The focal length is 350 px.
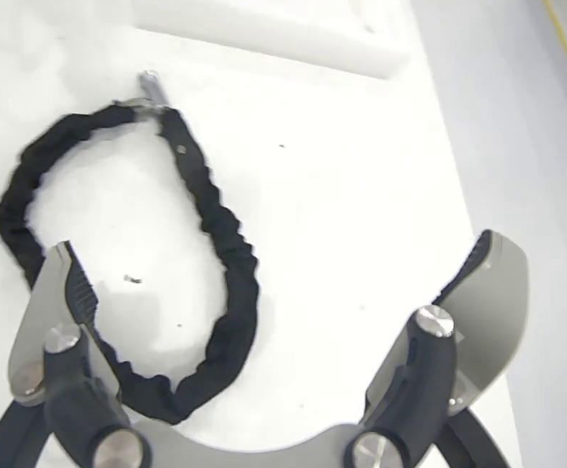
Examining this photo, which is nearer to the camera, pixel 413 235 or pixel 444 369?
pixel 444 369

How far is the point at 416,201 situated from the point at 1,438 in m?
0.40

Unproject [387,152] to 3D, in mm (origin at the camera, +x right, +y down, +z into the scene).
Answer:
(114, -92, 402)

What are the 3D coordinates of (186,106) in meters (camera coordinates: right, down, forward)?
(-0.091, -0.113, 0.300)

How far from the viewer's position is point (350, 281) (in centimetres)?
33.8

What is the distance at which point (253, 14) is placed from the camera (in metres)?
0.31

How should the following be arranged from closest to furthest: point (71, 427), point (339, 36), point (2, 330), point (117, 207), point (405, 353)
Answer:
1. point (71, 427)
2. point (405, 353)
3. point (2, 330)
4. point (117, 207)
5. point (339, 36)

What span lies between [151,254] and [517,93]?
7.432ft

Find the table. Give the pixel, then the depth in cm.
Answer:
(360, 180), 37.4 cm

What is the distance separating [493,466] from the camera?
0.08 metres

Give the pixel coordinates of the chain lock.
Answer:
[240, 281]

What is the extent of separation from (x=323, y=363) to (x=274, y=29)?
31.3 cm

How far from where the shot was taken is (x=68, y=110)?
25.2 cm

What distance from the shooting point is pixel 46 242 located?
0.23m

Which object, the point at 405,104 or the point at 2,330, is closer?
the point at 2,330

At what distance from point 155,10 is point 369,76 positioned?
0.25 m

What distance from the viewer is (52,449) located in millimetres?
204

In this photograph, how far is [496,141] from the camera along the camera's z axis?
1.67 m

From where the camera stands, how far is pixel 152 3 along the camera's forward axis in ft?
0.90
